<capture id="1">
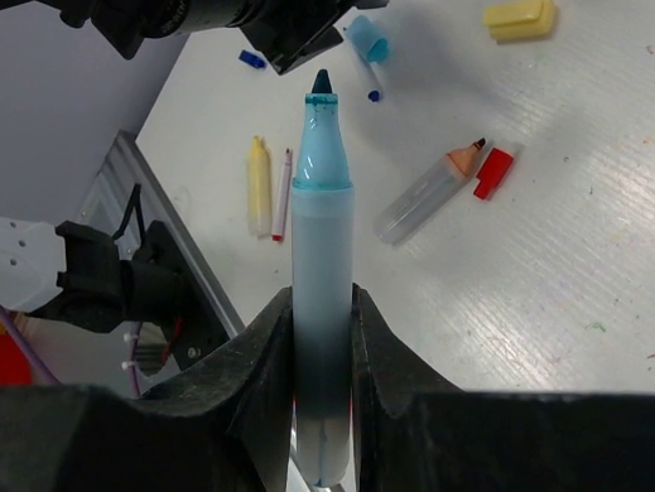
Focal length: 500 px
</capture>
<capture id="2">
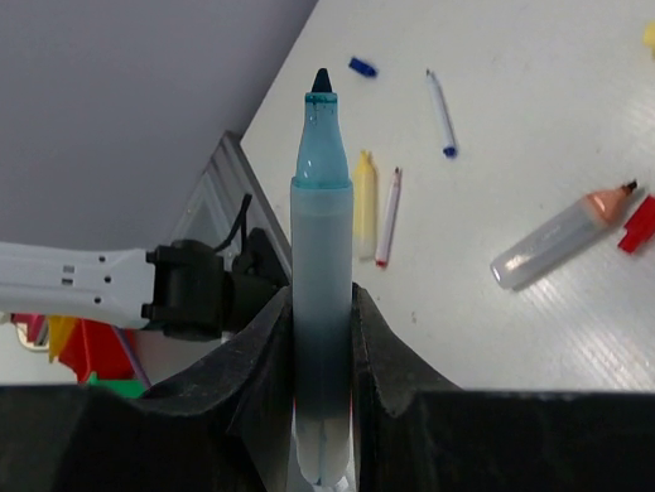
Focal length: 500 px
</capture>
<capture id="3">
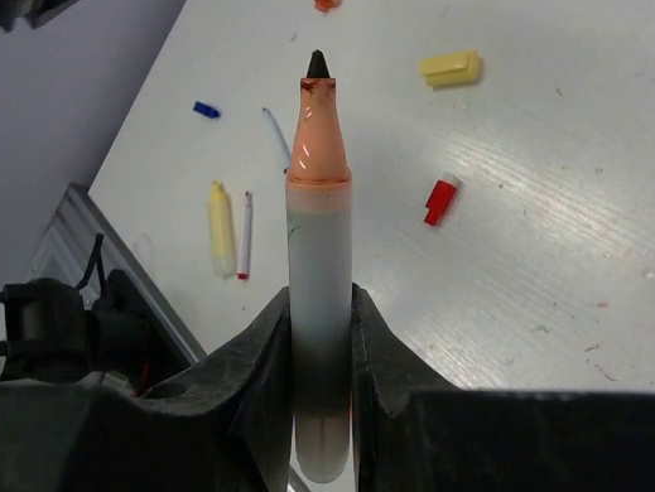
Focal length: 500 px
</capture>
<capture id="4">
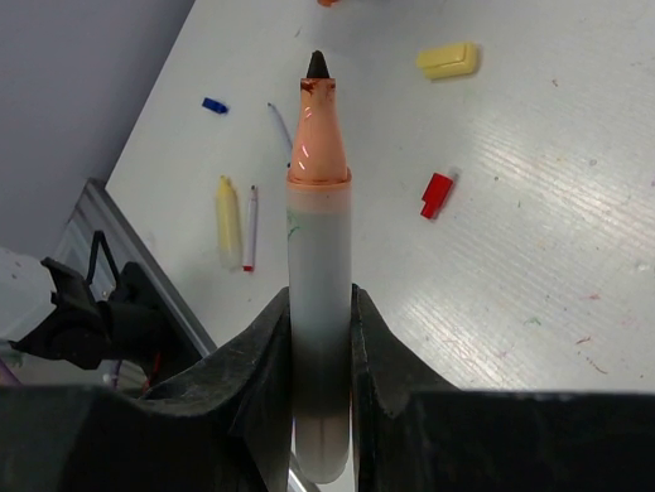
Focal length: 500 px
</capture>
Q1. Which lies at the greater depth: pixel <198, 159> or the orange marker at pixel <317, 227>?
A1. Pixel <198, 159>.

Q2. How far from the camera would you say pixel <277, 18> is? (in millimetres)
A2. Roughly 535 mm.

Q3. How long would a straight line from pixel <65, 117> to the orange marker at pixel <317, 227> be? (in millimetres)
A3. Roughly 688 mm.

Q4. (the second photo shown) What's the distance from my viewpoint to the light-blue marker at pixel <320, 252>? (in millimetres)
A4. Roughly 111 mm.

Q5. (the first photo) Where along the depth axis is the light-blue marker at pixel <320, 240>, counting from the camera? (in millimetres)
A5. Roughly 110 mm.

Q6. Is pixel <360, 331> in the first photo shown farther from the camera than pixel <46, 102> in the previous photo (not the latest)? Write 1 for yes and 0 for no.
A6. 0

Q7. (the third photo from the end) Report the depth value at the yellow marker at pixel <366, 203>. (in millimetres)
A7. Roughly 455 mm.

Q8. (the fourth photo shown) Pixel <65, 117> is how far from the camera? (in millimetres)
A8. Roughly 672 mm.

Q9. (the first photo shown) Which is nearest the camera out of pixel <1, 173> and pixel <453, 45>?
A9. Pixel <453, 45>.

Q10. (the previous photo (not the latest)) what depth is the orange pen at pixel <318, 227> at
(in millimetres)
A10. Roughly 105 mm.

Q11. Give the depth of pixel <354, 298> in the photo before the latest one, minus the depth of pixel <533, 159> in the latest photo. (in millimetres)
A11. -206 mm.

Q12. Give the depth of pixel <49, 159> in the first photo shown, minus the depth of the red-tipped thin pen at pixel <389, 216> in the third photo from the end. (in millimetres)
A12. 248 mm.

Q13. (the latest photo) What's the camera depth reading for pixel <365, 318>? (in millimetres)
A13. Roughly 112 mm.

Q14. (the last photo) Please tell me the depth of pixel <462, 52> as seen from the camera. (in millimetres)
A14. Roughly 366 mm.

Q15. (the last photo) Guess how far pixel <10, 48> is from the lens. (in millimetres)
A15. Roughly 593 mm.

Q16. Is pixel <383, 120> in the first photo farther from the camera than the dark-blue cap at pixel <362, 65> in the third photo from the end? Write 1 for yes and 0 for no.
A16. 0

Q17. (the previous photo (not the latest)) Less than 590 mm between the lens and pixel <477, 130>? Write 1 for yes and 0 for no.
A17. 1

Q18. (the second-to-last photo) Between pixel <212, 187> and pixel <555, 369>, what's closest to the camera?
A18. Pixel <555, 369>.

